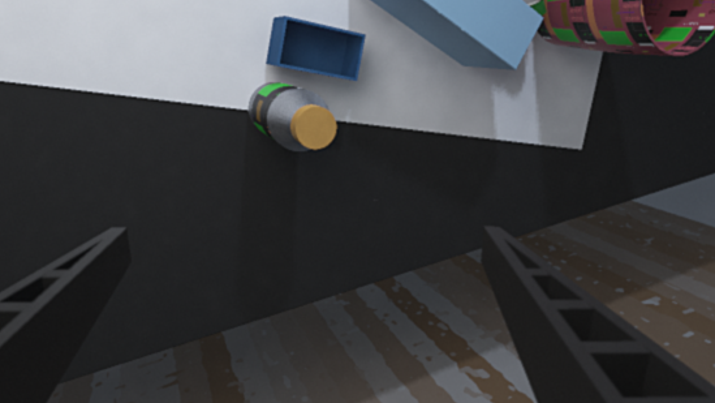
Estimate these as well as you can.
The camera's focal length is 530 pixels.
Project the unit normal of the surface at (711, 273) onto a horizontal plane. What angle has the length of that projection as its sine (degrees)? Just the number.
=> 90
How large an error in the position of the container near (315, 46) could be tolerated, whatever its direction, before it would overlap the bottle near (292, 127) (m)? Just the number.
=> 0.014
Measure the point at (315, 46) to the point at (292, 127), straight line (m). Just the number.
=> 0.133
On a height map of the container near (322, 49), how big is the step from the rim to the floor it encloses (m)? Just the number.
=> 0.035
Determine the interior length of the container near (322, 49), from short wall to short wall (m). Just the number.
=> 0.068
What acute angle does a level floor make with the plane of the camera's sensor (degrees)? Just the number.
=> 28
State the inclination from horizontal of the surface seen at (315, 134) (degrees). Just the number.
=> 0
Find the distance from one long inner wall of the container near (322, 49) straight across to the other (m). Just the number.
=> 0.036
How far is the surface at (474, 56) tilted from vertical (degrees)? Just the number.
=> 0
